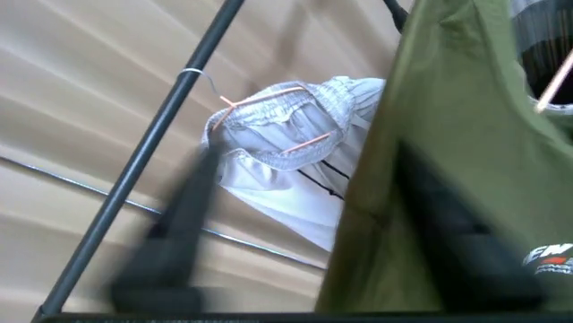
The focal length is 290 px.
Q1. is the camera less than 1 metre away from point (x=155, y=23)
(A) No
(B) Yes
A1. B

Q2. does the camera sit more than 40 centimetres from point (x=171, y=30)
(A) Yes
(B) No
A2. A

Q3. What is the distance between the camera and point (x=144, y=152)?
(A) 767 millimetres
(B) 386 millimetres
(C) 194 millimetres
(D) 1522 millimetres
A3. B

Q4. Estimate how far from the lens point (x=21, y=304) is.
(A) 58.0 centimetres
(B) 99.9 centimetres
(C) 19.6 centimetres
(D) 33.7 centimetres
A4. A

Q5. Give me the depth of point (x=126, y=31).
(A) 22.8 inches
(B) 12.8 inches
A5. A

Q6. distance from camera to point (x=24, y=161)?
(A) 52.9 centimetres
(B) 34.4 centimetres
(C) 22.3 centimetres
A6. A

